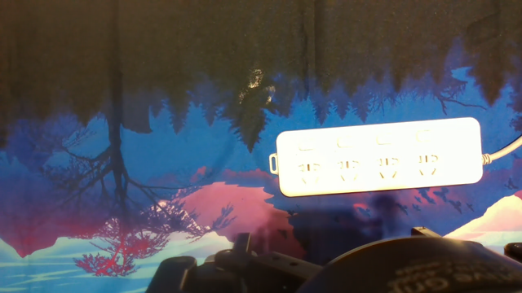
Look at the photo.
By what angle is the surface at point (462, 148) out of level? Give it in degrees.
3
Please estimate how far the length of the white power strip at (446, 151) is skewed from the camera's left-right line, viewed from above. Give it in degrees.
4
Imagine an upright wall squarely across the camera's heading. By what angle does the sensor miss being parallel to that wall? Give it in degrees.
88
